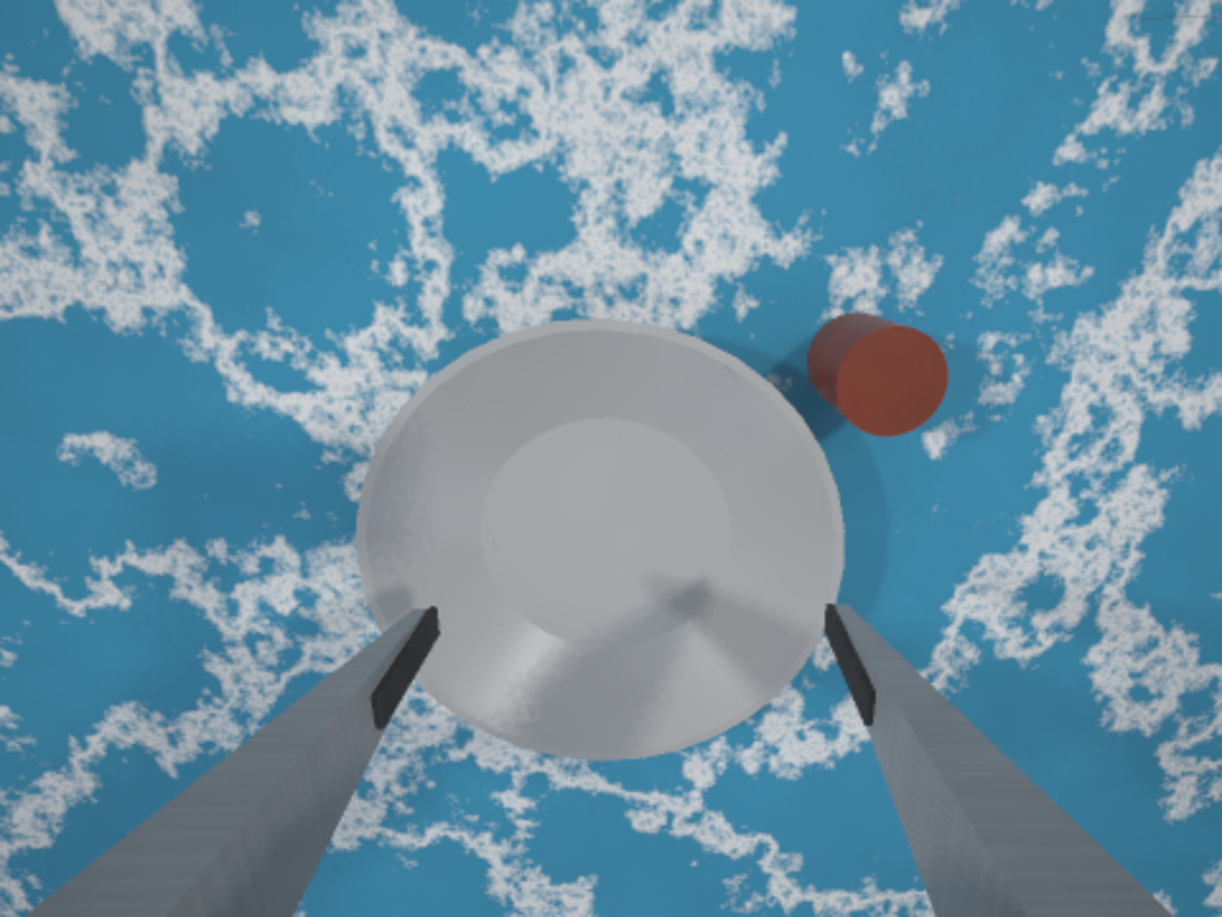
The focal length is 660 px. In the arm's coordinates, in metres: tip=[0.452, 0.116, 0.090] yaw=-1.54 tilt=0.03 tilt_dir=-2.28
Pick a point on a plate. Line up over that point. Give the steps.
Plate: at (602, 538)
Going straight down, the gripper lands at: (636, 521)
Gap right in the picture ~ -0.011 m
Gap up in the picture ~ -0.007 m
Picture right, in the arm's axes = (cos(yaw), sin(yaw)) = (cos(-1.54), sin(-1.54)) = (0.031, -1.000)
Picture up, in the arm's axes = (-sin(yaw), cos(yaw)) = (1.000, 0.031)
Move = gap right * picture right + gap up * picture up = -0.011 * (0.031, -1.000) + (-0.007) * (1.000, 0.031) = (-0.007, 0.011) m
New position = tip + move = (0.452, 0.116) + (-0.007, 0.011) = (0.445, 0.127) m
Length of the move = sqrt((-0.007)**2 + 0.011**2) = 0.013 m
Lined up before the move (within 0.02 m)? 0.013 < 0.02, so yes
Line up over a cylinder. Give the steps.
Cylinder: at (877, 373)
Going straight down, the gripper lands at: (636, 521)
Gap right in the picture ~ 0.065 m
Gap up in the picture ~ 0.053 m
Picture right, in the arm's axes = (cos(yaw), sin(yaw)) = (cos(-1.54), sin(-1.54)) = (0.031, -1.000)
Picture up, in the arm's axes = (-sin(yaw), cos(yaw)) = (1.000, 0.031)
Move = gap right * picture right + gap up * picture up = 0.065 * (0.031, -1.000) + 0.053 * (1.000, 0.031) = (0.055, -0.063) m
New position = tip + move = (0.452, 0.116) + (0.055, -0.063) = (0.507, 0.053) m
Length of the move = sqrt(0.055**2 + (-0.063)**2) = 0.084 m
Lined up before the move (within 0.02 m)? 0.084 >= 0.02, so no
